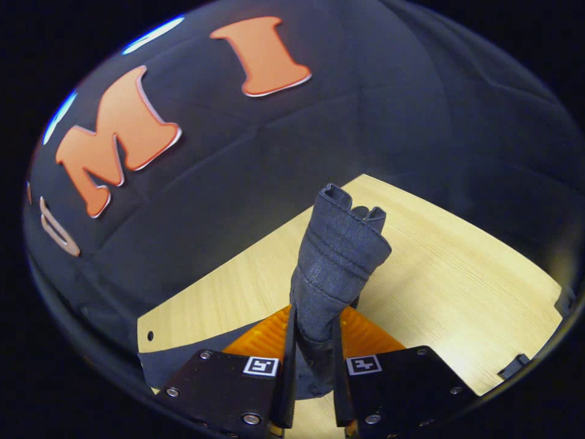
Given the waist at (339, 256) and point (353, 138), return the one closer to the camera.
The waist at (339, 256)
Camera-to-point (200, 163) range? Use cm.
Roughly 39.3 cm
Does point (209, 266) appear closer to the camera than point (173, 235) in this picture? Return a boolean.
False
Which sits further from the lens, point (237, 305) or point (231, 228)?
Point (231, 228)
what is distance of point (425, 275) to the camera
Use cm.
Roughly 27.5 cm
